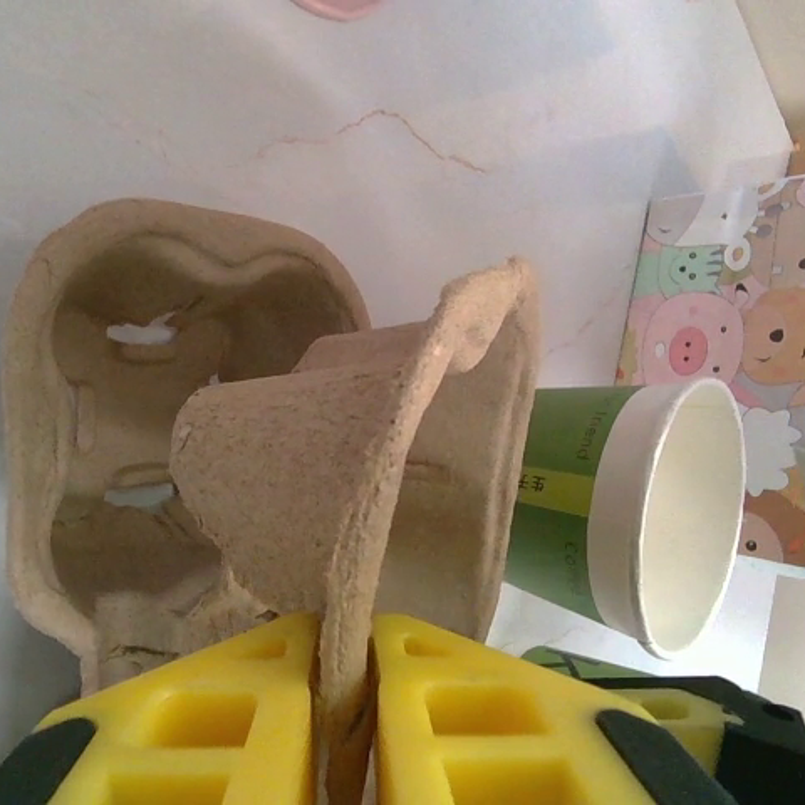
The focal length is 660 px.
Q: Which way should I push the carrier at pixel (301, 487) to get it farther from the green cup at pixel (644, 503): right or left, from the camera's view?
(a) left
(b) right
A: a
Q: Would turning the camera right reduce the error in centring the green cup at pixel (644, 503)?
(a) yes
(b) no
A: a
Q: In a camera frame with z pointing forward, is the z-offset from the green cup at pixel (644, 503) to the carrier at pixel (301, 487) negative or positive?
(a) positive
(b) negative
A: b
